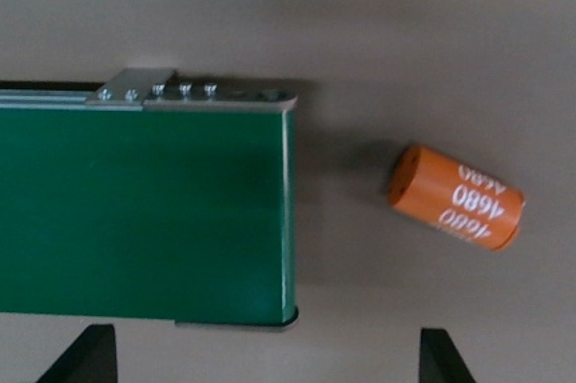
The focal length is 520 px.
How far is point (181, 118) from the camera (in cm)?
28.1
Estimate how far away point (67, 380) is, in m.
0.119
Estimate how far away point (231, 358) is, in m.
0.454
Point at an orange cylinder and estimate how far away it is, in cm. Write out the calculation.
Position in the image: (465, 203)
Endpoints: (393, 170), (518, 226)
Size in pixels = √((518 - 393)² + (226 - 170)²) = 137 px
Actual size ≈ 8.7 cm
Distance from the camera = focal length · actual size / size in pixels = 520 · 8.7 / 137 = 33.0 cm
